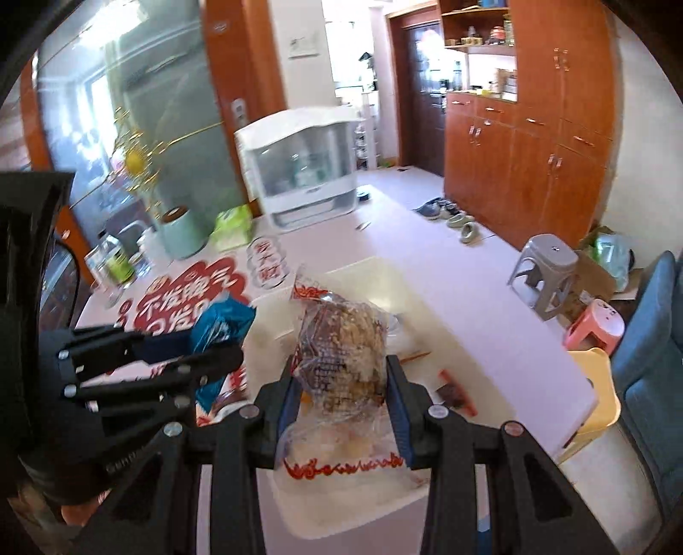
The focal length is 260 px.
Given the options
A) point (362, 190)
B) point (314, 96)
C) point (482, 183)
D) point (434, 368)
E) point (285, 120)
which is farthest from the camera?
point (482, 183)

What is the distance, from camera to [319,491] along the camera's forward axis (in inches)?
9.52

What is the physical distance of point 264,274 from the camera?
0.547 m

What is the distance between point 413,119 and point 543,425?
11.024 ft

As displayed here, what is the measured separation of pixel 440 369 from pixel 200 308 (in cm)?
47.4

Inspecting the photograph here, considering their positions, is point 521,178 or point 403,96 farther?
point 403,96

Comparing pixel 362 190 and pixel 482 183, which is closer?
pixel 362 190

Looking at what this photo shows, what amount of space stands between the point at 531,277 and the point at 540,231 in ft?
1.136

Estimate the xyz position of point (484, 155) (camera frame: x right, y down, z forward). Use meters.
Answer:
(1.044, -1.022, 1.516)

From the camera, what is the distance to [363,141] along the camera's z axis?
9.244 ft

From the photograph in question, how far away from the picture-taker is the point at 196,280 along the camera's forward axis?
0.575 m

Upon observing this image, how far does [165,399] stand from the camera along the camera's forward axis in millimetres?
84

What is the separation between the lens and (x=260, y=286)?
520 millimetres

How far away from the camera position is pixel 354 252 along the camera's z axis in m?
0.562

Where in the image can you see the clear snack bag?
(342,359)

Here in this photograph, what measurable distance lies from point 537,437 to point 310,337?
1.141ft

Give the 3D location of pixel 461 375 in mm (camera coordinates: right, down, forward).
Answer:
(144, 98, 282)

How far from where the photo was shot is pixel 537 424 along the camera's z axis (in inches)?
9.79
